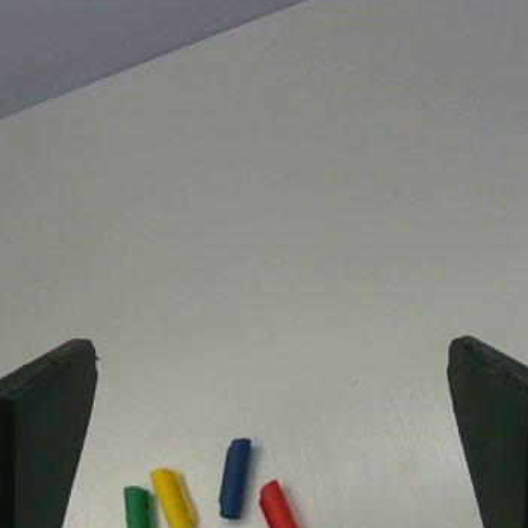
Suppose I rotate this shot 90° clockwise to make it portrait. Will the red-ended pen at column 280, row 518 sit higher or lower in the frame than the yellow-ended pen at column 168, row 484?
=> lower
If the red-ended pen at column 280, row 518 and the yellow-ended pen at column 168, row 484 were both pushed leftward across the camera's view, which of the yellow-ended pen at column 168, row 484 or the red-ended pen at column 280, row 518 would be in the lead?
=> the yellow-ended pen
